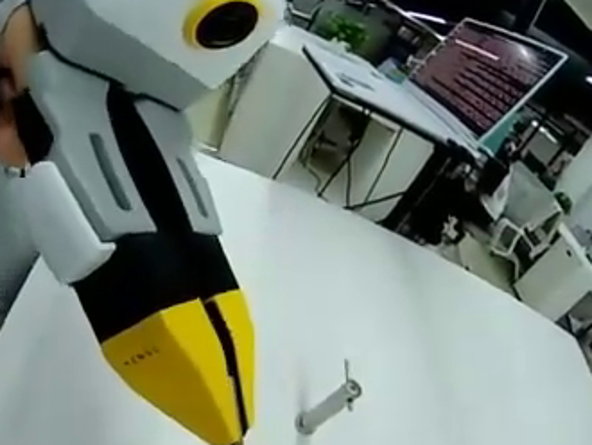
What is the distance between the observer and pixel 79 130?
8.9cm

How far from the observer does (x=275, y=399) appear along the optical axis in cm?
26.3

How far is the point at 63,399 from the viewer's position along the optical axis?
182 mm

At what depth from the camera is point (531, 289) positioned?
285.7 centimetres

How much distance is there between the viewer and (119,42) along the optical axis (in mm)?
98

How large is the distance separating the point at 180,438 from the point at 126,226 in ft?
0.588

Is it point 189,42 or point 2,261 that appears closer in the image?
point 189,42

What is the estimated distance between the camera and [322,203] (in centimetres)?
54.8

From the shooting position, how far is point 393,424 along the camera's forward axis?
30.0 cm

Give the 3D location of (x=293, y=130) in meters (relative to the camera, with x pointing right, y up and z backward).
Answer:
(-0.001, 0.492, -1.986)

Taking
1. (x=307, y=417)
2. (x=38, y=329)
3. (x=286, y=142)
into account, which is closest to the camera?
(x=38, y=329)

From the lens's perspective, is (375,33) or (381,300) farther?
(375,33)

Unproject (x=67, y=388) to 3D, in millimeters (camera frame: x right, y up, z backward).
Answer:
(-142, -100, -189)

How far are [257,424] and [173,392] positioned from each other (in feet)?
0.596

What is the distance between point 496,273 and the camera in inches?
116.23

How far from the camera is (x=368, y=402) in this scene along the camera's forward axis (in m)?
0.305

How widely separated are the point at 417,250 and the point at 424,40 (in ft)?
16.420

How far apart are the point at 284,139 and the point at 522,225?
5.249 ft

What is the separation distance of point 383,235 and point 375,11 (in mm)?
5184

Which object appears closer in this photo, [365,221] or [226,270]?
[226,270]

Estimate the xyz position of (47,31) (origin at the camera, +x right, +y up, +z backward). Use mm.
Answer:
(-68, 62, -86)

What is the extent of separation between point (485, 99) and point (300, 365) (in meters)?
0.519

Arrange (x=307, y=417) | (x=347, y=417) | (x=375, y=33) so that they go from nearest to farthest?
(x=307, y=417)
(x=347, y=417)
(x=375, y=33)
